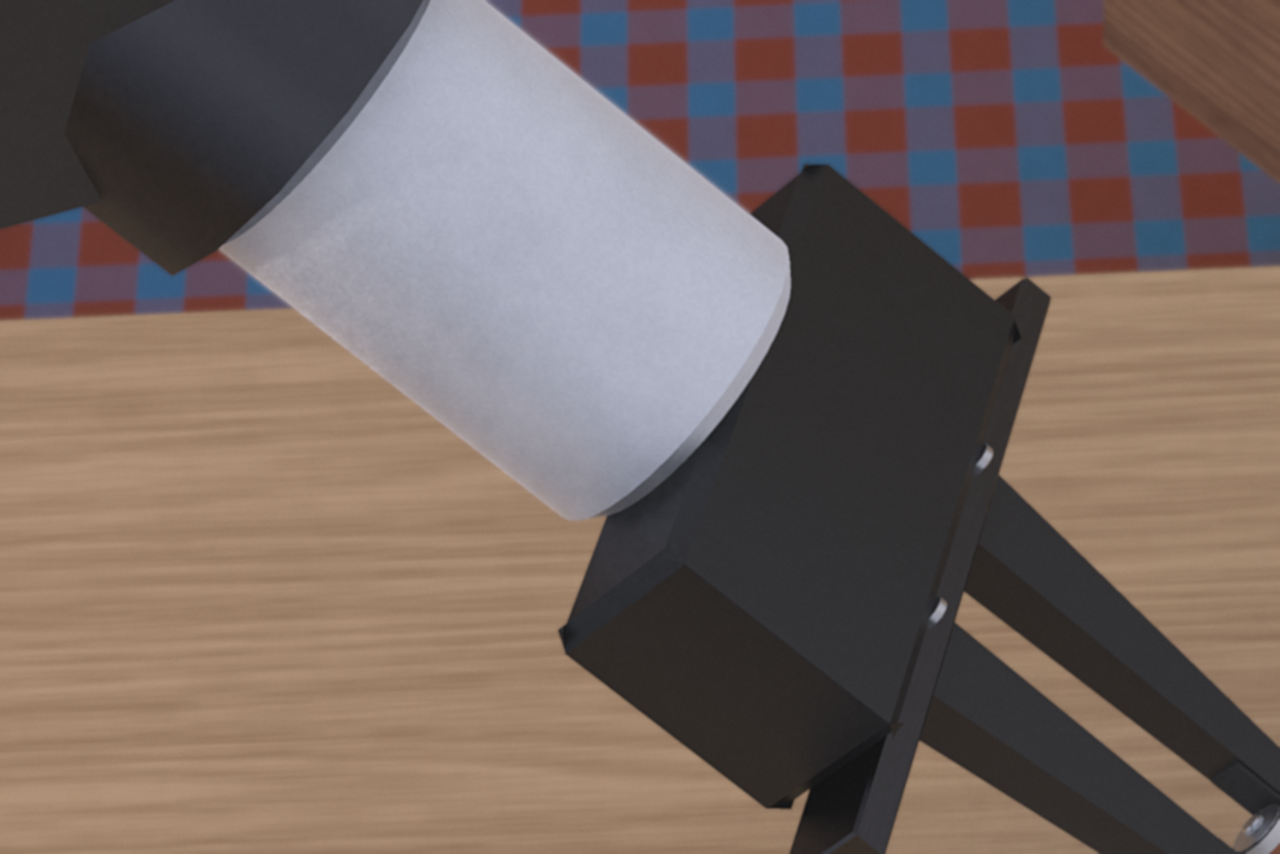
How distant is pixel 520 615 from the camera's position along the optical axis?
3.374 feet

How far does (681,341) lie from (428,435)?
0.991 feet

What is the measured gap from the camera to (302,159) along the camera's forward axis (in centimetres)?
73.9

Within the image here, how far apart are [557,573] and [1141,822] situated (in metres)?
0.253

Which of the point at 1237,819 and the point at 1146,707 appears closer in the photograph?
the point at 1146,707

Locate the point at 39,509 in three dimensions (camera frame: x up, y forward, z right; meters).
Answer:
(-0.016, 1.053, -0.116)

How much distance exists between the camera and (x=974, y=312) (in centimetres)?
81.9

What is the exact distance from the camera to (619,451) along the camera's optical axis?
766mm

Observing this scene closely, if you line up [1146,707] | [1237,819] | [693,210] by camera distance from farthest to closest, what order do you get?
1. [1237,819]
2. [1146,707]
3. [693,210]

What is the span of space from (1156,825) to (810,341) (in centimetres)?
8.9

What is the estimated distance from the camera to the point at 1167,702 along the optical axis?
81.9 cm

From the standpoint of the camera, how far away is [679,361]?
76.2cm

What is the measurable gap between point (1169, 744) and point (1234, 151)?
4.337 ft

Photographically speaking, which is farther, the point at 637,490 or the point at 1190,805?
the point at 1190,805

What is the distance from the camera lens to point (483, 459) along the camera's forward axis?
3.461 feet

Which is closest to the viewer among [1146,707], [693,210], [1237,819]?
[693,210]

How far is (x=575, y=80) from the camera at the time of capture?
771 mm

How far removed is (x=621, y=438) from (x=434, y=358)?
2.9cm

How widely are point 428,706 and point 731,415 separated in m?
0.255

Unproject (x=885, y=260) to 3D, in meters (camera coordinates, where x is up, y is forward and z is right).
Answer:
(0.025, 0.811, 0.037)

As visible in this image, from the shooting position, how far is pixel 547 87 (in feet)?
2.501

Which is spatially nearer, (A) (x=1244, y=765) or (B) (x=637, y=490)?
(B) (x=637, y=490)

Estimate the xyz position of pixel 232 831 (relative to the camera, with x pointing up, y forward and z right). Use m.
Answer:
(-0.074, 0.998, -0.075)
